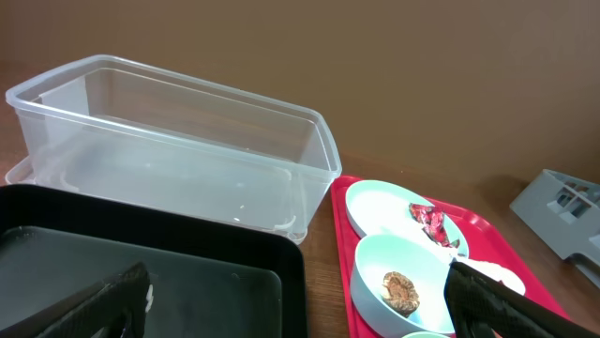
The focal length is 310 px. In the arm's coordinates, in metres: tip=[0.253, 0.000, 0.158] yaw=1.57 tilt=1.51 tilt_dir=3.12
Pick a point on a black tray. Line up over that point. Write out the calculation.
Black tray: pixel (226, 268)
Spot straight below the gripper: below the image
Gap right in the image ~ -0.022 m
Gap up in the image ~ 0.144 m
Image right, in the arm's axes = (cos(yaw), sin(yaw)) = (cos(1.57), sin(1.57)) = (0.001, 1.000)
Image up, in the arm's axes = (-sin(yaw), cos(yaw)) = (-1.000, 0.001)
Move = gap right * image right + gap up * image up = -0.022 * (0.001, 1.000) + 0.144 * (-1.000, 0.001) = (-0.144, -0.022) m
Target = tip + move = (0.253, 0.000) + (-0.144, -0.022) = (0.109, -0.022) m
Distance to move = sqrt((-0.144)**2 + (-0.022)**2) = 0.146 m
Lined up before the move (within 0.02 m)? 0.146 >= 0.02, so no
